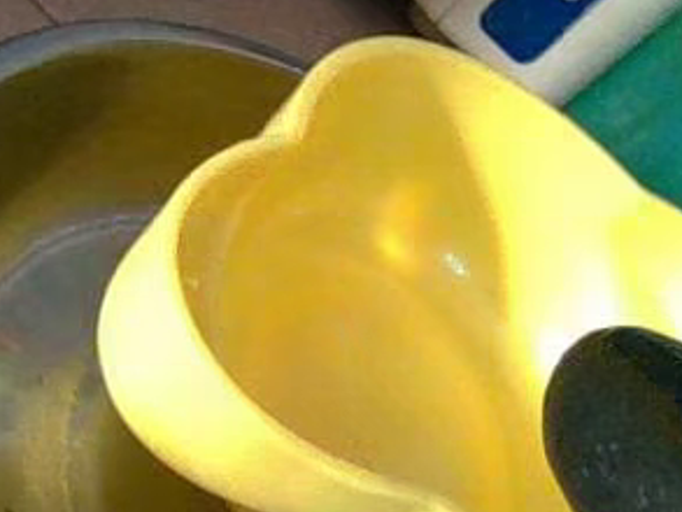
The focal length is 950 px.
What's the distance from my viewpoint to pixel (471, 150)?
0.196 m
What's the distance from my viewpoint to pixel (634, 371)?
0.095 m
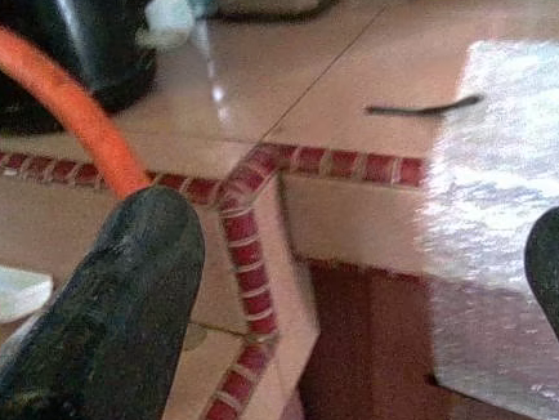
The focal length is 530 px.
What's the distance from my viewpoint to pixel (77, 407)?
0.059 m
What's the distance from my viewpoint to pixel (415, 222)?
0.285 m
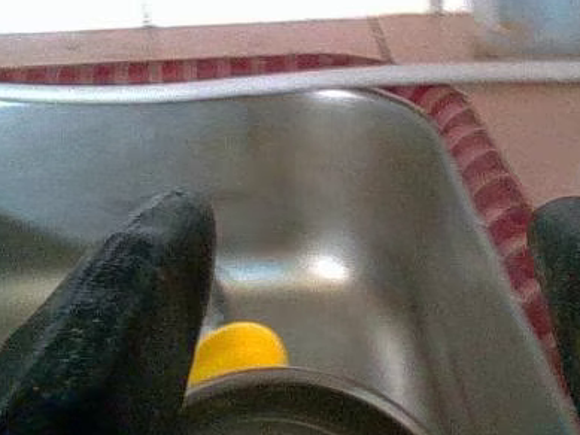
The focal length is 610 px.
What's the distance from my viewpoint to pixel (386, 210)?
0.322 m
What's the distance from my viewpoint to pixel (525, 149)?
0.252 m
